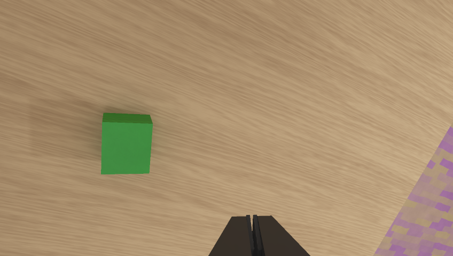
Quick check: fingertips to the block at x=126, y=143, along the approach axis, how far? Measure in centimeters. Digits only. 9.8
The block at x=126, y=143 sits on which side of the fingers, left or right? left
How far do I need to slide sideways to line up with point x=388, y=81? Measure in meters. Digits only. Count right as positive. +0.143
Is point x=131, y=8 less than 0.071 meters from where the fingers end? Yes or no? no
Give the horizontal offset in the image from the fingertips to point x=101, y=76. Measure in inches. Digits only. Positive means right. -3.5
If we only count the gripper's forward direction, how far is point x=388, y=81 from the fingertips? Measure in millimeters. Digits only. 187
